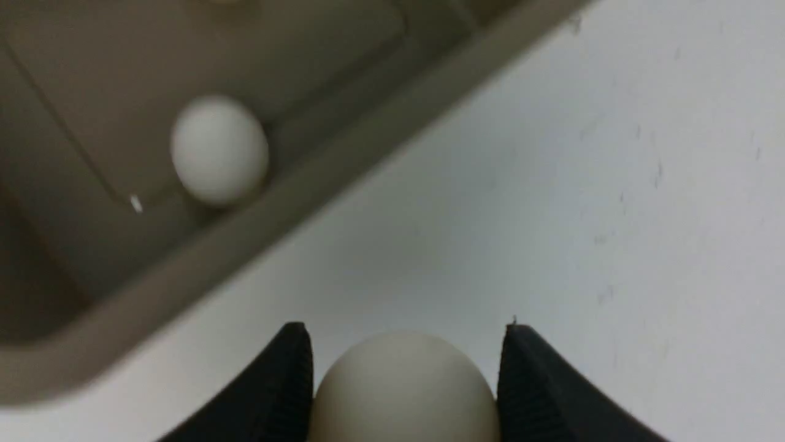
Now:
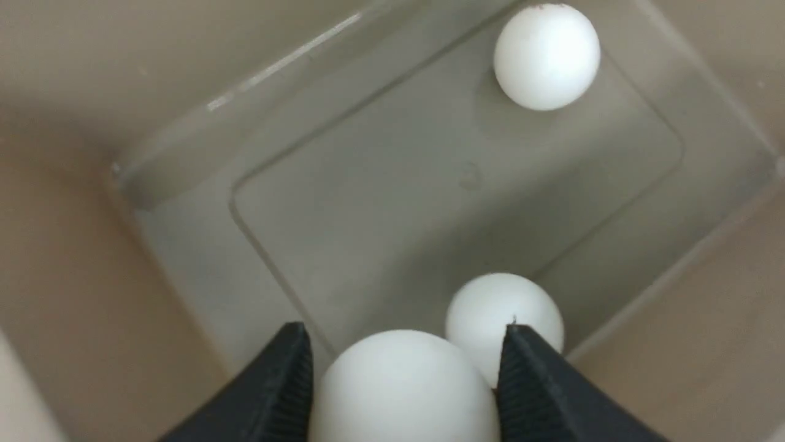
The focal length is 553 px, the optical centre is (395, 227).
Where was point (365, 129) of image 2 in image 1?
out of view
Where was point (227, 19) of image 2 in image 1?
out of view
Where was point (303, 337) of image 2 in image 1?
on the gripper
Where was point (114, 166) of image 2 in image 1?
out of view
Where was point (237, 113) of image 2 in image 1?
out of view
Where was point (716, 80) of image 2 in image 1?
out of view
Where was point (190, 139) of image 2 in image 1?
out of view
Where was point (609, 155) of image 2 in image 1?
out of view
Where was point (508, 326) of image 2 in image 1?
on the gripper
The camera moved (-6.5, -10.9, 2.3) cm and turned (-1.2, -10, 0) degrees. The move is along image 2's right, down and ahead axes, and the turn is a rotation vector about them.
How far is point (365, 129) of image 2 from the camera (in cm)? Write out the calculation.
In image 1: out of view, so can't triangulate
Depth by eye ≈ 23.1 cm
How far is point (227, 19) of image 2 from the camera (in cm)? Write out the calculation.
In image 1: out of view, so can't triangulate
Depth by eye ≈ 18.7 cm
